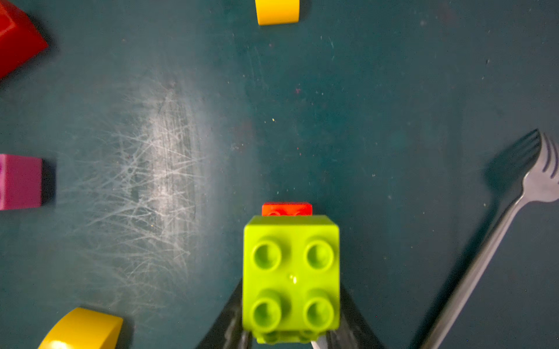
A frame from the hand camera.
Find the gripper displacement, left-right and up-down in the camera view, that aligns it with the lime green brick.
A: 0.2 centimeters to the right, 3.1 centimeters down
B: 0.2 centimeters to the right, 3.1 centimeters up
-> B
